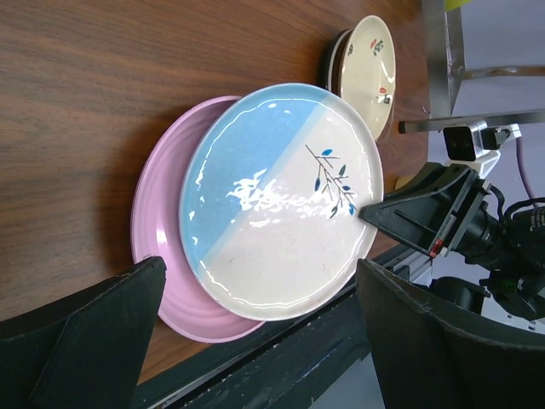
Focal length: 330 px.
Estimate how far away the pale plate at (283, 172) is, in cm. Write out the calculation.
Real size: about 20.4 cm
Opposite edges: (216, 299), (347, 103)
Apparent size = sqrt((347 - 216)^2 + (299 - 103)^2) = 236 px
Depth = focal length * real size / apparent size = 330 * 20.4 / 236 = 28.5 cm
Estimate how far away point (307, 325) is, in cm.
41.4
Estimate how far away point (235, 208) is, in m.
0.268
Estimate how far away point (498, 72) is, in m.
0.698
